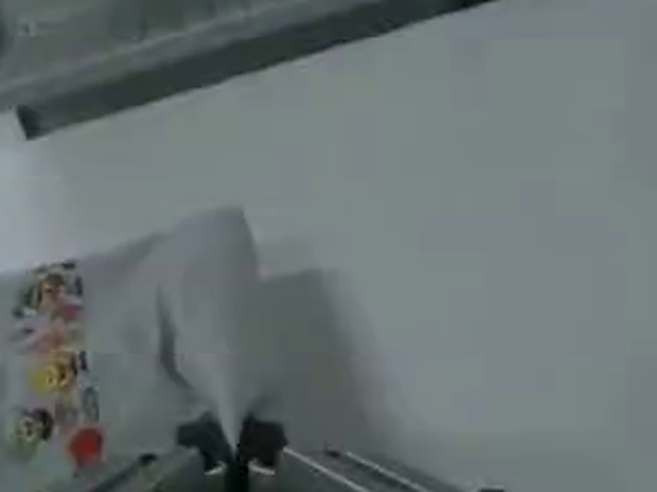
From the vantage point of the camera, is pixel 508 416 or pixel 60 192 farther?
pixel 60 192

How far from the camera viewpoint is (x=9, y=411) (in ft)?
0.869

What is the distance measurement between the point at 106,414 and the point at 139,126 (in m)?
0.376

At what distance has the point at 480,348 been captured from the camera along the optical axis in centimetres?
27.5

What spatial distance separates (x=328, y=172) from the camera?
0.432 m

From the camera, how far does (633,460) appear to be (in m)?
0.222

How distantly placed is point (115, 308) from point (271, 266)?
0.285 feet

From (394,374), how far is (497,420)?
43 mm

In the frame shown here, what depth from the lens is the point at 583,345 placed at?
0.876 feet

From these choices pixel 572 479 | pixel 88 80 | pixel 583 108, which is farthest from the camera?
pixel 88 80

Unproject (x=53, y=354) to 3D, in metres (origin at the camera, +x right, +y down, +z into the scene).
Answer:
(-0.112, 0.044, 0.282)

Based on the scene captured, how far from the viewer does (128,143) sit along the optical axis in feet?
1.810

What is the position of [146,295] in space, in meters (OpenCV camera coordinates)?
(-0.074, 0.020, 0.289)

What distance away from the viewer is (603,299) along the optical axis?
0.287 m

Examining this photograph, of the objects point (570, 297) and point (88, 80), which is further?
point (88, 80)

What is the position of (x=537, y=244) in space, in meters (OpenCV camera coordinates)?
(0.086, 0.000, 0.326)

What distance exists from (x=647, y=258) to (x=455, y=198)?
0.098 metres

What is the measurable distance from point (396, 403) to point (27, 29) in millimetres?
1423

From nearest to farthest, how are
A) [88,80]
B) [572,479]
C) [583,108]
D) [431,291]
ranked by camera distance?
[572,479] → [431,291] → [583,108] → [88,80]

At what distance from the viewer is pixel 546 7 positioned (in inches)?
24.01

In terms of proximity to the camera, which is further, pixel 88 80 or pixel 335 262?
pixel 88 80

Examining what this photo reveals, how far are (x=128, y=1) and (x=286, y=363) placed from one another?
1302 mm

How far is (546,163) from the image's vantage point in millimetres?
388
